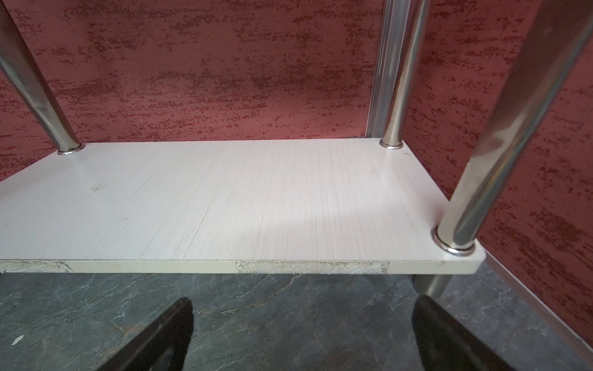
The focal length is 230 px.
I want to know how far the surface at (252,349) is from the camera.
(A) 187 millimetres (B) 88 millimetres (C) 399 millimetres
A
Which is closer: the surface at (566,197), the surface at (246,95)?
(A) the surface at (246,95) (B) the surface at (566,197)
B
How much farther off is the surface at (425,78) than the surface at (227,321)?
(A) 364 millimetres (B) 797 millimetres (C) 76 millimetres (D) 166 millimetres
D
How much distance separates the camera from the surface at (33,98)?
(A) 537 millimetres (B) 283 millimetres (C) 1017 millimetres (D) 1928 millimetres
B
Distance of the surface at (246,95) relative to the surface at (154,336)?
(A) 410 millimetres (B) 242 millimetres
A
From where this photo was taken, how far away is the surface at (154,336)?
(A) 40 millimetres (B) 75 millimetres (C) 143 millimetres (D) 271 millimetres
B
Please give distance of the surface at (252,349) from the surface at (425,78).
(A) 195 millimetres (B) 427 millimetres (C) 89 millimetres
B
